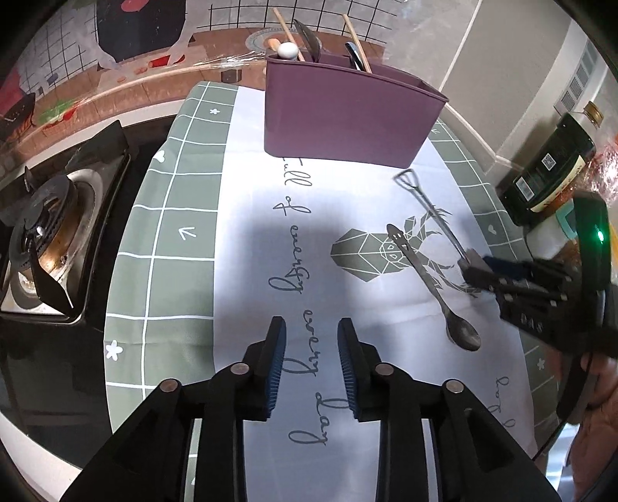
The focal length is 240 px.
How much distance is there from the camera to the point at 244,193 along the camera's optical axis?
20.4cm

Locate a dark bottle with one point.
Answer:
(552, 166)

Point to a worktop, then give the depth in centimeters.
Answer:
[128, 270], 13.7 centimeters

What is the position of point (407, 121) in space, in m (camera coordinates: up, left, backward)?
(0.146, -0.102, -0.203)

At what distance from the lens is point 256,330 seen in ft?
0.489

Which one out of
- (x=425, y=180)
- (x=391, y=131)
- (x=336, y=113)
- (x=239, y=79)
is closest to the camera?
(x=336, y=113)

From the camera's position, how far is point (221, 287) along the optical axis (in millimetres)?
160

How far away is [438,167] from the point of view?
0.929 ft

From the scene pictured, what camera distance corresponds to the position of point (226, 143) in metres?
0.231

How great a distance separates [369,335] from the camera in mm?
162

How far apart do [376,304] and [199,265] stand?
0.449 ft

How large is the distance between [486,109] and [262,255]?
0.420 meters

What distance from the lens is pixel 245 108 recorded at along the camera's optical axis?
272 mm

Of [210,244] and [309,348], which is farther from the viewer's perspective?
[210,244]

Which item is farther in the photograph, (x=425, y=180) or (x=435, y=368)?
(x=425, y=180)

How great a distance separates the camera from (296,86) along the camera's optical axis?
0.536 feet

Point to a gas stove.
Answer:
(50, 239)

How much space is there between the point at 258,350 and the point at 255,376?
0.063 feet

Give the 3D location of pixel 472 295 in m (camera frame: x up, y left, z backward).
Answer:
(-0.034, -0.160, -0.194)

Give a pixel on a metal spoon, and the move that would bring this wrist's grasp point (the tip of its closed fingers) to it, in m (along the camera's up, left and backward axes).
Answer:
[429, 282], offset (0.016, -0.107, -0.063)

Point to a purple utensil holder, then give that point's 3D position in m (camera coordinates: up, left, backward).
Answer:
(340, 112), at (0.140, -0.029, -0.192)

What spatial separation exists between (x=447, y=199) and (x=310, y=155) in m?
0.177
